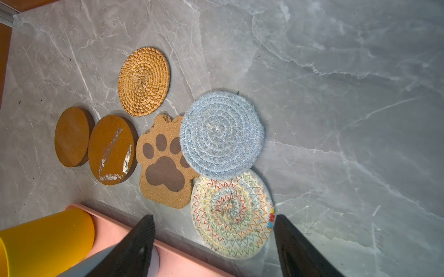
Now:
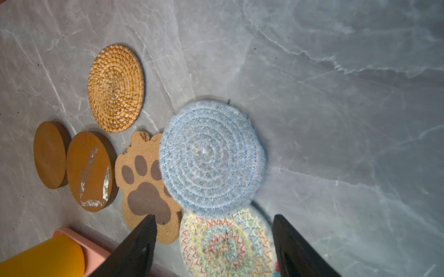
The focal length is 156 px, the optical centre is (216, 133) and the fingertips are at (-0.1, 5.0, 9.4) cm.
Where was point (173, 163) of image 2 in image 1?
[191, 138]
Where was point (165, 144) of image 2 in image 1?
[185, 123]
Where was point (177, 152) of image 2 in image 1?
[195, 129]
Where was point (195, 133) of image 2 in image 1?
[211, 115]
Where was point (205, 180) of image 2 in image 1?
[217, 150]
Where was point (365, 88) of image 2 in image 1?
[333, 85]
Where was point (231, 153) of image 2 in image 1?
[238, 129]
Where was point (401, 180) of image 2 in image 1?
[356, 147]
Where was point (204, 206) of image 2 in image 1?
[215, 170]
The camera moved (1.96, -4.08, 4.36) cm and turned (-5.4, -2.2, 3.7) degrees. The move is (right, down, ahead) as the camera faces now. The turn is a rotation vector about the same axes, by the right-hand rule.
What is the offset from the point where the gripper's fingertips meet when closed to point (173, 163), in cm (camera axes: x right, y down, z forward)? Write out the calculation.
Same point in image 1: (191, 138)
Lens distortion: small
Corrected for the turn = (191, 138) rotated by (5.4, 2.2, -3.7) degrees = (197, 125)
Disparity in y = 125 - 163 = -38 px
Pixels from centre = 125 - 133 = -8 px
Depth = (focal length * move down - pixels from centre * move ahead) / disparity = (156 * (-4.08) - (-8) * 4.36) / (-38) = (-636.48 - (-34.88)) / (-38) = -601.6 / (-38) = 15.8 cm
Right of the camera: about -4.4 cm
Down from the camera: about 2.8 cm
Offset = (right, down, depth) - fingertips = (-4.4, 2.8, 15.8) - (-0.1, 5.0, 9.4) = (-4.3, -2.2, 6.4) cm
Between the fingers? no
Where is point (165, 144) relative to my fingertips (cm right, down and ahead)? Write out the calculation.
Same point in image 1: (185, 123)
Lens distortion: small
Corrected for the turn = (185, 123) rotated by (5.4, 2.2, -3.7) degrees = (190, 110)
Disparity in y = 110 - 144 = -34 px
Pixels from centre = 110 - 133 = -23 px
Depth = (focal length * move down - pixels from centre * move ahead) / disparity = (156 * (-4.08) - (-23) * 4.36) / (-34) = (-636.48 - (-100.28)) / (-34) = -536.2 / (-34) = 15.8 cm
Right of the camera = (x - centre x) * depth / focal length = (165 - 216) * 15.8 / 156 = -5.2 cm
Down from the camera = (y - centre y) * depth / focal length = (144 - 133) * 15.8 / 156 = 1.1 cm
Offset = (right, down, depth) - fingertips = (-5.2, 1.1, 15.8) - (-0.1, 5.0, 9.4) = (-5.1, -3.9, 6.4) cm
Between the fingers? no
